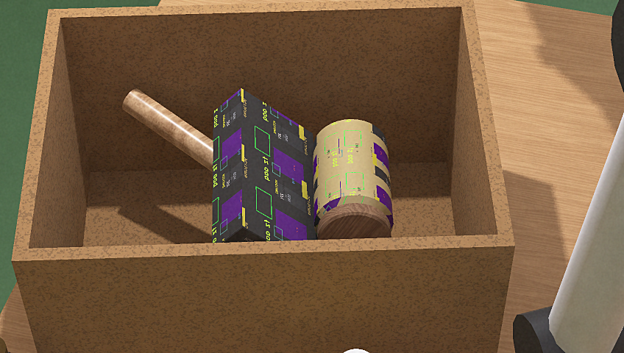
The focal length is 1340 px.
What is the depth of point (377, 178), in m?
1.21
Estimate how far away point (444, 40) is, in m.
1.29
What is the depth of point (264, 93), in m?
1.34
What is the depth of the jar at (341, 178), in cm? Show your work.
Physical size ≈ 6.9 cm
Opposite edges: (313, 180), (389, 177)
Size in the image = sqrt((389 - 313)^2 + (180 - 177)^2) = 76 px
Distance = focal length * physical size / size in the image = 1340 * 6.9 / 76 = 121.7 cm
